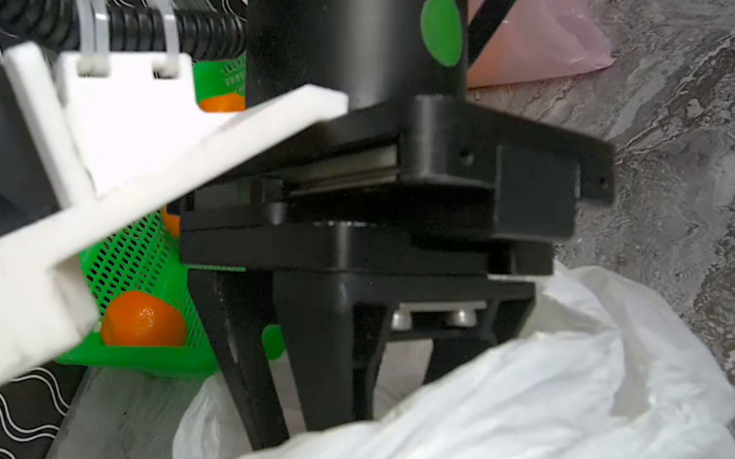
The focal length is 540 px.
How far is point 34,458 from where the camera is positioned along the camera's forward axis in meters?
0.48

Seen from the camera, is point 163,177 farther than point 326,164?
No

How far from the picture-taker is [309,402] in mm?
116

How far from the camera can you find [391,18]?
0.413 ft

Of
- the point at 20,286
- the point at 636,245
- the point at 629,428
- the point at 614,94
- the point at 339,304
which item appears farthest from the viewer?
the point at 614,94

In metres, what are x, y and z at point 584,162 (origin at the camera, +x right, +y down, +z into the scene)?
(0.040, -0.012, 0.120)

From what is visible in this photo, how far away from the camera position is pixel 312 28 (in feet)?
0.42

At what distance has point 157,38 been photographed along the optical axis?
10.4 centimetres

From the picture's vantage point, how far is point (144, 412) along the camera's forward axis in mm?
447

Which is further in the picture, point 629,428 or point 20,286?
point 629,428

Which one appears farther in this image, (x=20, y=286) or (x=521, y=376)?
(x=521, y=376)

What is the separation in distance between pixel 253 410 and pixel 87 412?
43.7 centimetres

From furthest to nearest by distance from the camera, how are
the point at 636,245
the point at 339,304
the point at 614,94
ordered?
the point at 614,94 > the point at 636,245 > the point at 339,304

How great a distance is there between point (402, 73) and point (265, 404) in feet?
0.28

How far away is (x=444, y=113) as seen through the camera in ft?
0.31

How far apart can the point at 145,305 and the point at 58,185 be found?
1.290 ft

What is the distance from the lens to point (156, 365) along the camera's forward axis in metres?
0.35

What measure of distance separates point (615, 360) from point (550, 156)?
0.168ft

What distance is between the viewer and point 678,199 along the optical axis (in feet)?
1.27

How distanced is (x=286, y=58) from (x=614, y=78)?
40.1cm

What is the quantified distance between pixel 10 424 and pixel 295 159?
1.717 feet

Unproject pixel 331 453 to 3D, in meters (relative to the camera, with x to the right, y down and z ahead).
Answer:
(-0.007, 0.039, 0.101)

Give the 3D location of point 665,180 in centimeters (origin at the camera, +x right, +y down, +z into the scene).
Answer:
(17.9, -2.8, 39.8)
